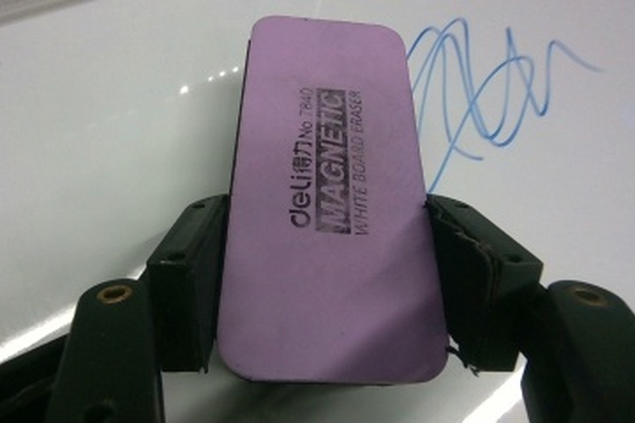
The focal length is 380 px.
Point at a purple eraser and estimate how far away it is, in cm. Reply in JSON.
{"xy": [332, 318], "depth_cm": 7.9}
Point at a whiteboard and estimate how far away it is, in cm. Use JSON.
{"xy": [80, 99], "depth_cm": 14.3}
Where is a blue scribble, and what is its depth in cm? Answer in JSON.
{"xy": [448, 46], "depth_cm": 18.2}
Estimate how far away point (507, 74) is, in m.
0.178
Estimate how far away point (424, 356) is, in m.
0.079
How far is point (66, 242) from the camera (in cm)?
11.9
